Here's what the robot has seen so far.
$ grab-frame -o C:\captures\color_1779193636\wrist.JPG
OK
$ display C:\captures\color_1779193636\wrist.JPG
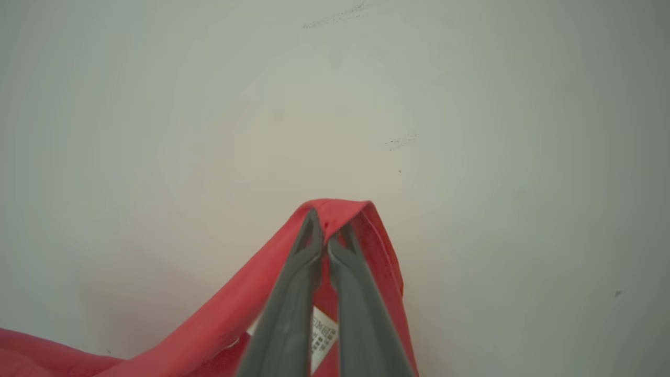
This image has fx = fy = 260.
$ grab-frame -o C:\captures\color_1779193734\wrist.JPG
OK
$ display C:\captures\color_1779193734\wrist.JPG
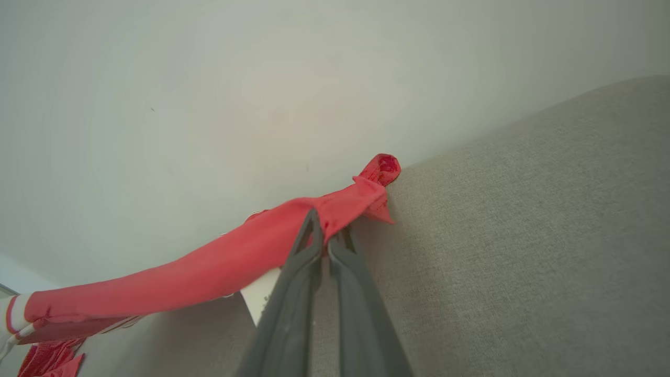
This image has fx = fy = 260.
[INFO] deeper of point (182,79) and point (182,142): Point (182,142)
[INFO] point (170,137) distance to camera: 50.4 cm
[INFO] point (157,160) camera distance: 53.7 cm
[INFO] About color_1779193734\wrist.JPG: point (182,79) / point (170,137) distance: 12.5 cm
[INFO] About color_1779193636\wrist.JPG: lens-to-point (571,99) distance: 19.6 cm
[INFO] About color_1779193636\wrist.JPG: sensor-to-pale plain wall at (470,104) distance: 21.1 cm
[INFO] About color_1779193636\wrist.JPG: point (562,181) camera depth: 20.7 cm
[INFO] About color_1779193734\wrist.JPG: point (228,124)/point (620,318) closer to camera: Point (620,318)
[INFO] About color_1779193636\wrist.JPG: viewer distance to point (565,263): 21.8 cm
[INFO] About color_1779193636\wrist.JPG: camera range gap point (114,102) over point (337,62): 8.0 cm
